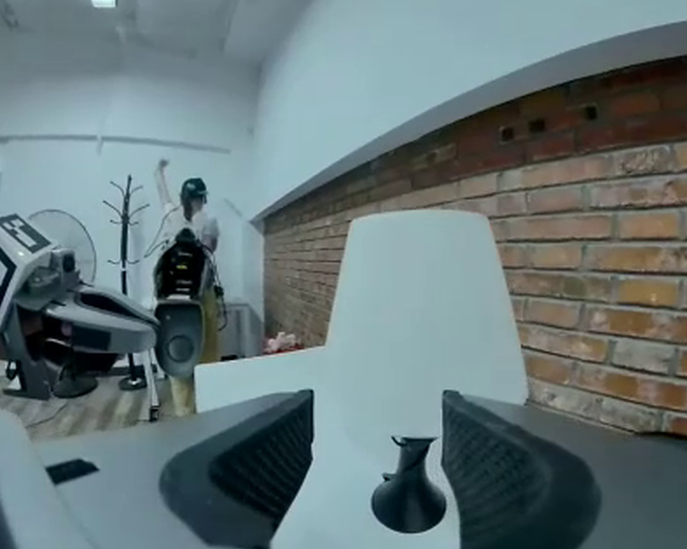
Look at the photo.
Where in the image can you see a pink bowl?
Not found.
Point to the smooth white tapered shade.
<425, 301>
Depth of the spot at <588, 55> from the viewer (metres)?
0.24m.
